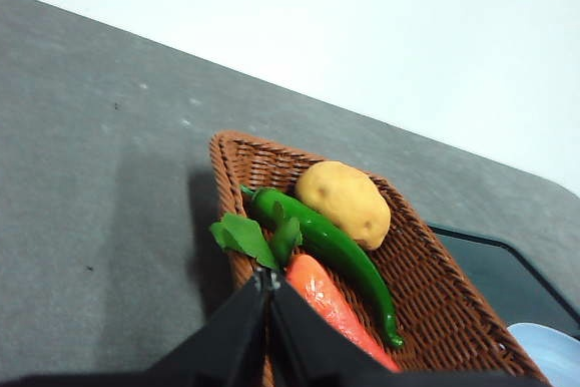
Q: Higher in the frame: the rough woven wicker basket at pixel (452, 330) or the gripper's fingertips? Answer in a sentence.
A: In the frame, the gripper's fingertips appear higher than the rough woven wicker basket at pixel (452, 330).
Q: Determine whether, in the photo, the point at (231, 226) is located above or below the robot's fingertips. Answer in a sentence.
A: In the photo, the point at (231, 226) is above the robot's fingertips.
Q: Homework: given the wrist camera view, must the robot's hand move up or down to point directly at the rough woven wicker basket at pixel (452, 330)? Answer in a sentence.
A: In my own camera frame, to point at the rough woven wicker basket I have to go down.
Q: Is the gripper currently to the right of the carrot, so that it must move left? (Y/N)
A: N
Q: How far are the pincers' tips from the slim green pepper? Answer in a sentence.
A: From the end effector fingertips to the slim green pepper it is 0.238 m.
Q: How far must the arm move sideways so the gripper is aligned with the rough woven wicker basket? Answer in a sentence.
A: For the fingers to line up with the rough woven wicker basket, the hand should shift 0.132 m right.
